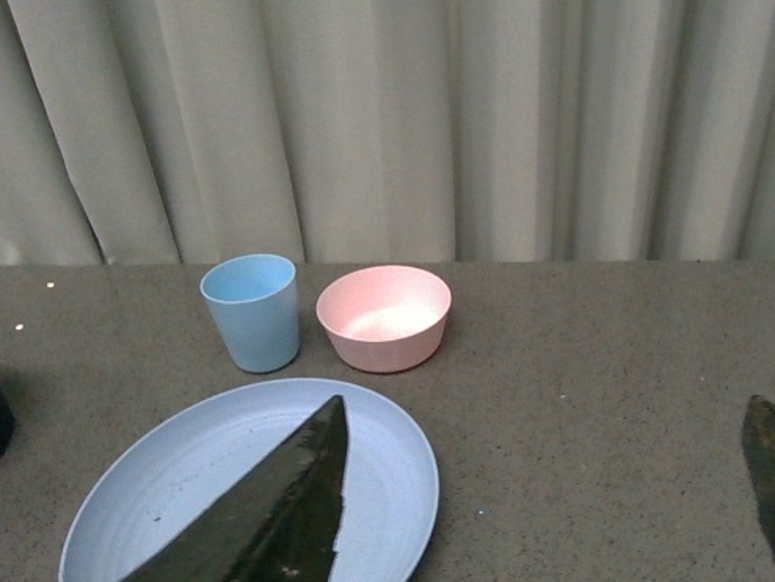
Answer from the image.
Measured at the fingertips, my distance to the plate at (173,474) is 16.3 inches.
